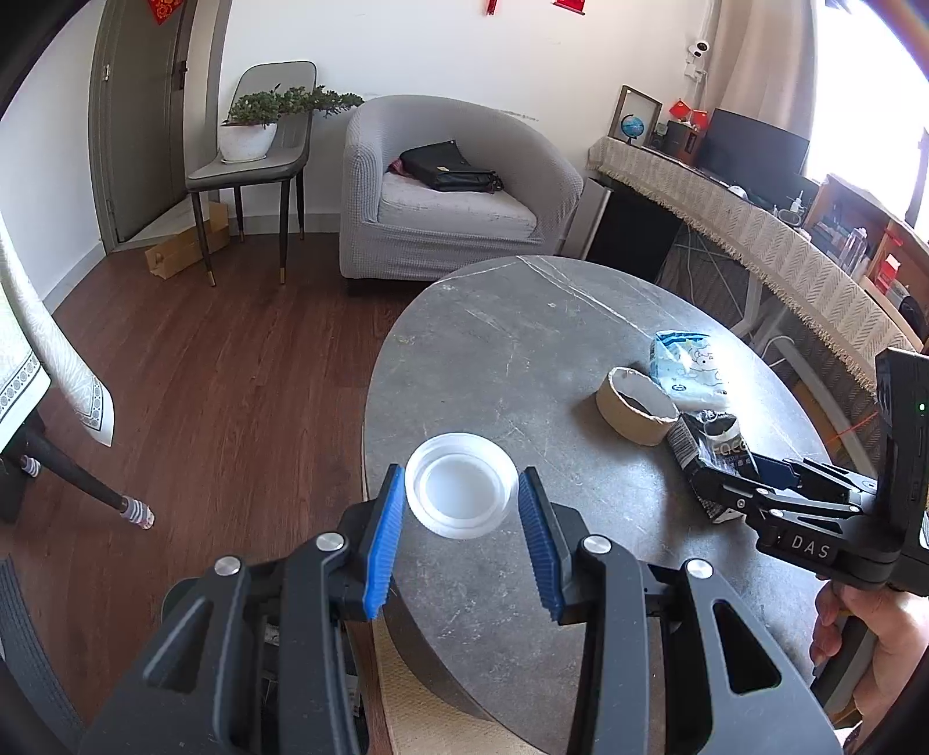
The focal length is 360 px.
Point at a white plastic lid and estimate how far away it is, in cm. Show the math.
Location: (461, 493)
Endpoints: (461, 432), (461, 540)
Apparent size = 540 - 432 = 108 px
Real size ≈ 4.0 cm
Depth = focal length × real size / apparent size = 360 × 4.0 / 108 = 13.3 cm
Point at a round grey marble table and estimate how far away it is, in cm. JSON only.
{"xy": [522, 348], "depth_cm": 24.4}
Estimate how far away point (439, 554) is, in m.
0.136
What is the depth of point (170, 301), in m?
0.961
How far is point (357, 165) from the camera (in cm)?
74.7
